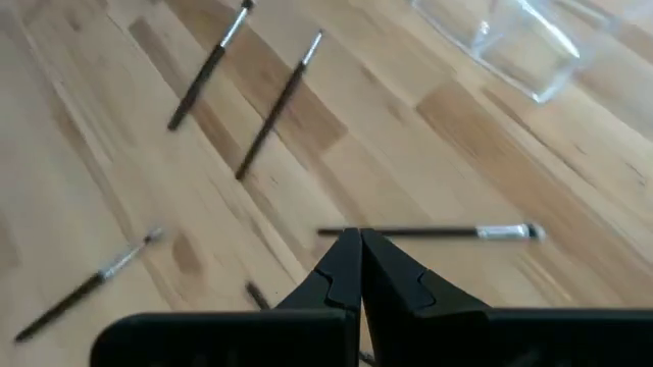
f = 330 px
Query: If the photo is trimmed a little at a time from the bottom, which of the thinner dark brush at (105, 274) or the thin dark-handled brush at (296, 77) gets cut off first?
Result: the thinner dark brush
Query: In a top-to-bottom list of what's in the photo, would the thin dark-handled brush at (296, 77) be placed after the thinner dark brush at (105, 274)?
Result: no
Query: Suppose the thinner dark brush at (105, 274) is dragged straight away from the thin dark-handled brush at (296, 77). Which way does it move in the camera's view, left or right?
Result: left
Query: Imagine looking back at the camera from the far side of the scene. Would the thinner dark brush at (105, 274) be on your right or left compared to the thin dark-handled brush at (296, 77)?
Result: right
